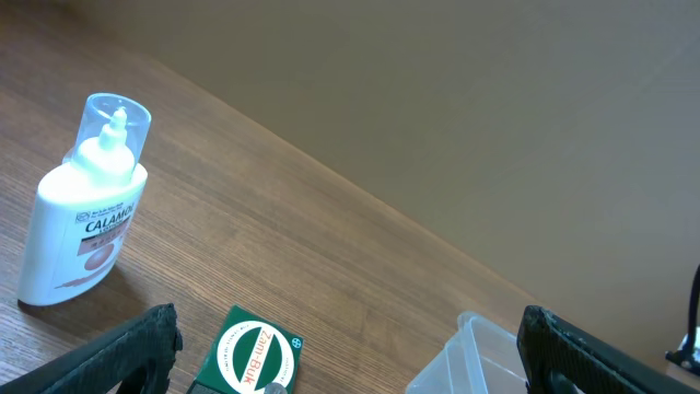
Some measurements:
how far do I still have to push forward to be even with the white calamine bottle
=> 9.7 centimetres
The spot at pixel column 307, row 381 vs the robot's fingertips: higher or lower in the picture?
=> lower
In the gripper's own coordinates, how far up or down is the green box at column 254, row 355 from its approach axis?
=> 12.9 centimetres down
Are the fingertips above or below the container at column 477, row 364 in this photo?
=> above
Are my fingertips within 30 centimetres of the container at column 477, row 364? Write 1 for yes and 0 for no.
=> 1
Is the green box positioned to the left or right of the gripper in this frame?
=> left
